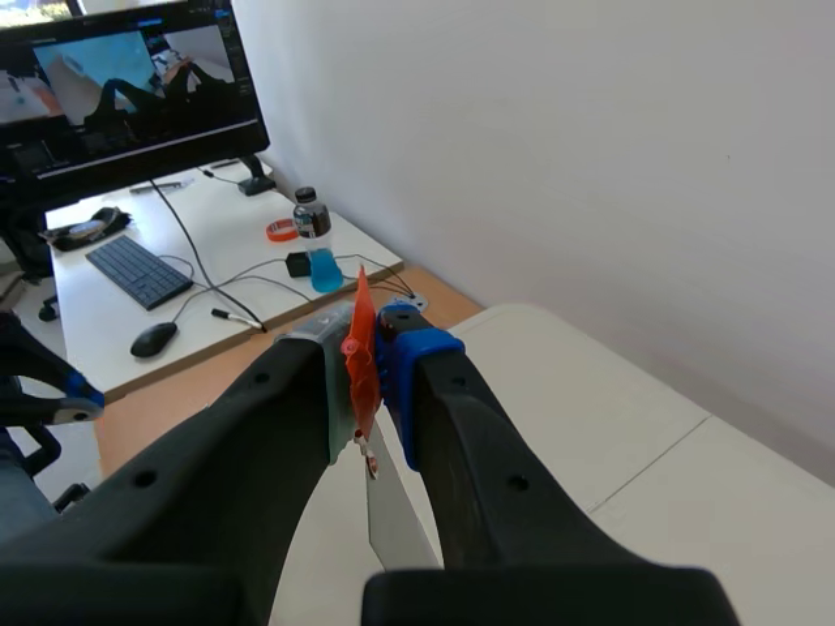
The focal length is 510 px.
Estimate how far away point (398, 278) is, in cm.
112.7
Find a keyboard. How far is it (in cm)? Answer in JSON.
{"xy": [140, 274], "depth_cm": 121.2}
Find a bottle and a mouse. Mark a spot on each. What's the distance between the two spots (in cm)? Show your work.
Bottle: pixel (311, 215), depth: about 99.3 cm
Mouse: pixel (154, 338), depth: about 98.7 cm
Gap in the image plane: about 38.7 cm
Depth gap = 99.3 - 98.7 = 0.6 cm
Total distance = sqrt(gap in the image plane^2 + depth gap^2) = sqrt(38.7^2 + 0.6^2) = 38.7 cm
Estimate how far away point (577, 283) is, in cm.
77.7
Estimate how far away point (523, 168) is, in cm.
77.3
